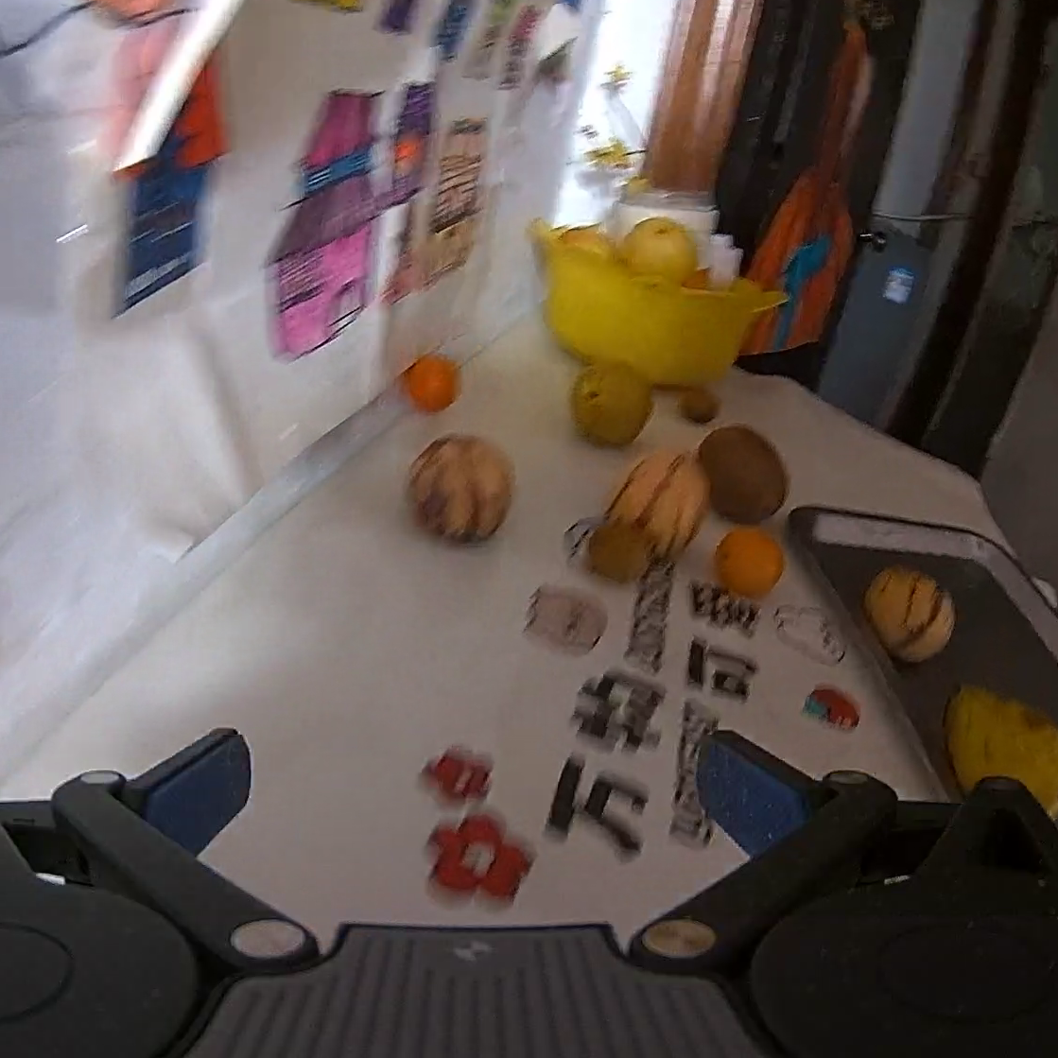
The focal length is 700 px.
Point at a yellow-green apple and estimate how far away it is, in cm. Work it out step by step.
Position in the image: (610, 403)
Opposite edges: (570, 403), (651, 412)
Apparent span = √((651 − 570)² + (412 − 403)²) = 81 px
Actual span ≈ 5.1 cm
Depth = focal length × actual span / apparent span = 700 × 5.1 / 81 = 44.1 cm
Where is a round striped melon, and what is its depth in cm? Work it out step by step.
Position in the image: (461, 487)
Opposite edges: (451, 543), (469, 436)
Apparent span = √((469 − 451)² + (543 − 436)²) = 109 px
Actual span ≈ 4.8 cm
Depth = focal length × actual span / apparent span = 700 × 4.8 / 109 = 30.8 cm
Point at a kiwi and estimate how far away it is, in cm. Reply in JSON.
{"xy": [743, 472], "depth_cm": 37.5}
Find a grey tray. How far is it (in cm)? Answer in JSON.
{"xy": [1035, 656], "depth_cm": 33.0}
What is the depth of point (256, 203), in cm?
20.3
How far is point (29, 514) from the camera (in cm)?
16.4
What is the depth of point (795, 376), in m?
1.34
